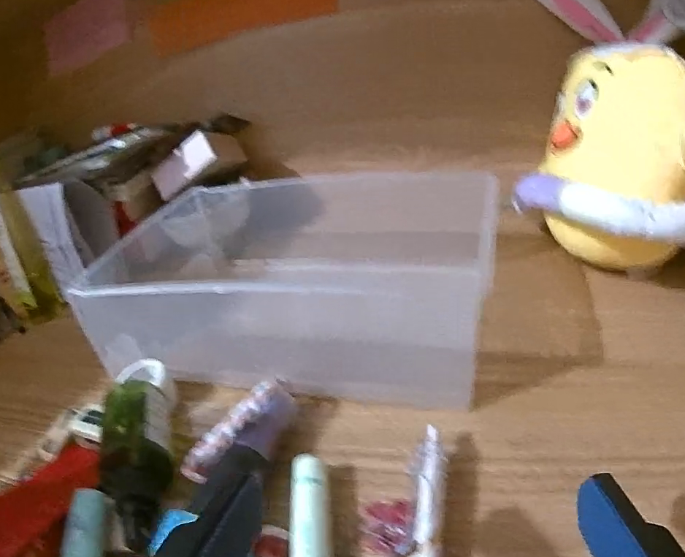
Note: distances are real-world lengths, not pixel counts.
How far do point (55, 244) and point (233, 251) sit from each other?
0.191m

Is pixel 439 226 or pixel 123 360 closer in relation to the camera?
pixel 123 360

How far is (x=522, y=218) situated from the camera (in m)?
0.398

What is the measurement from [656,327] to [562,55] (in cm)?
26.1

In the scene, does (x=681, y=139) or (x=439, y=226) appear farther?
(x=439, y=226)

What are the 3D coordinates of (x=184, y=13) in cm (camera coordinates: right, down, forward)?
(-17.9, -29.0, 40.7)

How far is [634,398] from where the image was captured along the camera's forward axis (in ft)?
0.647

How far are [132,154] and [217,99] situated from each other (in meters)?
0.110

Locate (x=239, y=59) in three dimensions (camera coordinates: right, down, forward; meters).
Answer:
(-0.113, -0.230, 0.425)

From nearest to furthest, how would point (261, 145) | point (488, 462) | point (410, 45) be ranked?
1. point (488, 462)
2. point (410, 45)
3. point (261, 145)

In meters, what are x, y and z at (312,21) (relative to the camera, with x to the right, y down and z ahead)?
(-0.038, -0.252, 0.390)

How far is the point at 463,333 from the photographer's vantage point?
0.626ft

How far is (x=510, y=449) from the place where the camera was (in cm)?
19.0

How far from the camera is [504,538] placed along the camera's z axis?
15.1 centimetres

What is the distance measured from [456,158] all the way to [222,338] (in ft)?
0.968

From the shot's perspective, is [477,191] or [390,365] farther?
[477,191]

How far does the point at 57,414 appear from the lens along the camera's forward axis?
0.278m

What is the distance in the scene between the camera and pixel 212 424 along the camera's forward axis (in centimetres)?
24.3

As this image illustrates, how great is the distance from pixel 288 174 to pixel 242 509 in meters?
0.422

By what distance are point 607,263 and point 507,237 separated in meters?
0.105

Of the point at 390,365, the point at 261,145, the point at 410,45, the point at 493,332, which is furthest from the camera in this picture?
the point at 261,145

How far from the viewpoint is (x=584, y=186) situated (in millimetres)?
251

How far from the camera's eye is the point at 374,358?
8.46 inches
